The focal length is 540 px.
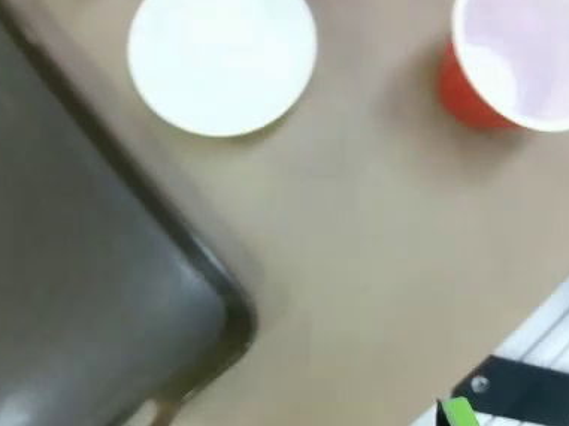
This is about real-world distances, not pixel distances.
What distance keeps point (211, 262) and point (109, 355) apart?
0.094 meters

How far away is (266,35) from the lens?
34.1cm

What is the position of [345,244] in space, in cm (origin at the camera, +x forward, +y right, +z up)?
(37.0, 4.2, -2.1)

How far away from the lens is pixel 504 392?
0.501 metres

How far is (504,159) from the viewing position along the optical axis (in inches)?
15.27

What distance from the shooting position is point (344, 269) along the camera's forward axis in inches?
14.56

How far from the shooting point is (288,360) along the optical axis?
14.30 inches

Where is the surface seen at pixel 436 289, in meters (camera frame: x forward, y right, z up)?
(0.379, 0.110, -0.054)

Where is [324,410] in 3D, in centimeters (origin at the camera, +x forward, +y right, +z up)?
(36.6, 3.0, -13.9)

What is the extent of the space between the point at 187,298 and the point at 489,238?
22.3 cm

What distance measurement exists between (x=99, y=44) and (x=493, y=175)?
29.9 cm

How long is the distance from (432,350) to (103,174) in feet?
0.860

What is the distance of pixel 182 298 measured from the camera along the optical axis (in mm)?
348

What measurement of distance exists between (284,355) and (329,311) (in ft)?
0.140

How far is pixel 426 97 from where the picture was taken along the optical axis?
37.9 centimetres

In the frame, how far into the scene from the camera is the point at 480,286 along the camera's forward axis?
0.383m

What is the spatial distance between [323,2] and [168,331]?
25.3 centimetres

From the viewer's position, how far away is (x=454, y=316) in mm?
380
